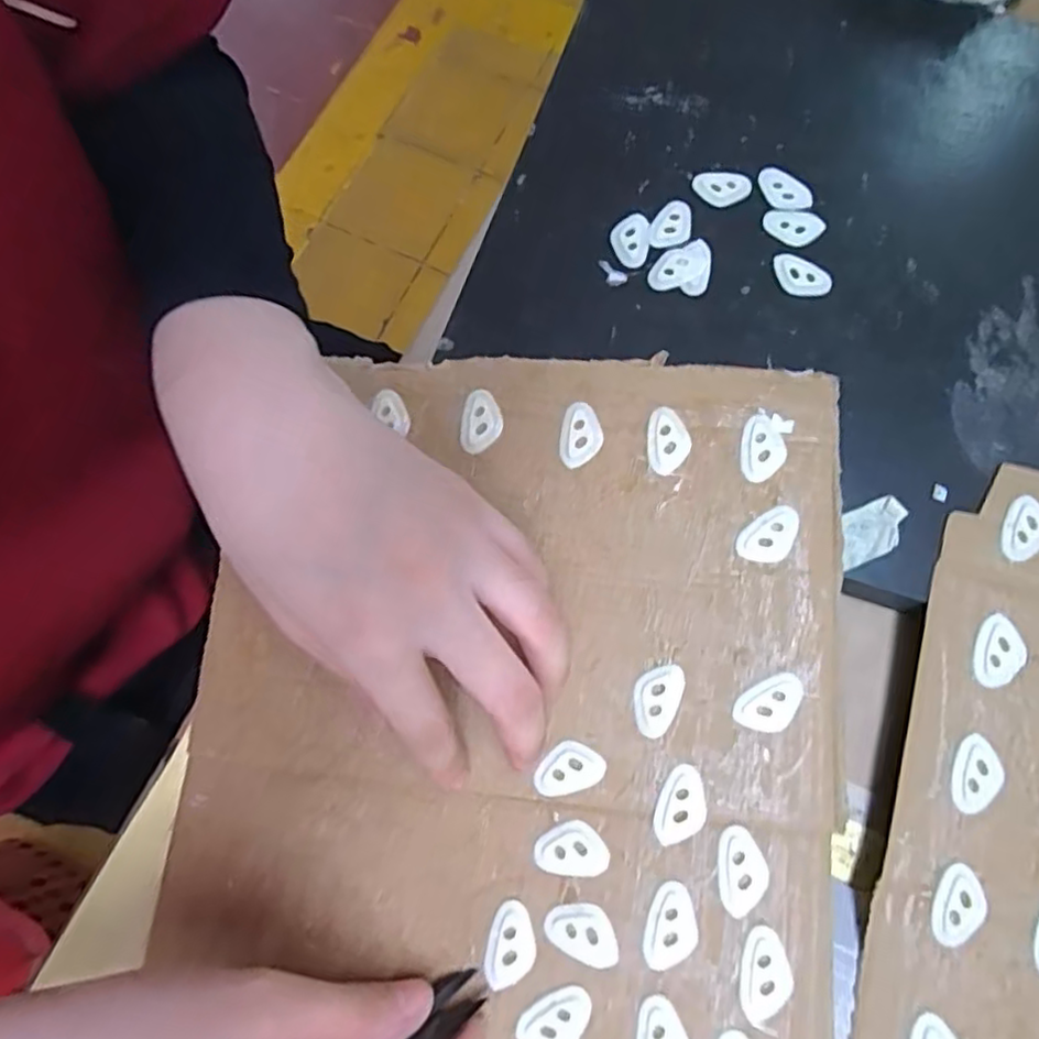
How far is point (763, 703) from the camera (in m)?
0.257
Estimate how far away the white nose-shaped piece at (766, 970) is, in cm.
23.7
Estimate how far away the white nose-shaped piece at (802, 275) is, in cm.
32.2
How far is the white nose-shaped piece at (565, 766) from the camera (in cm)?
26.6
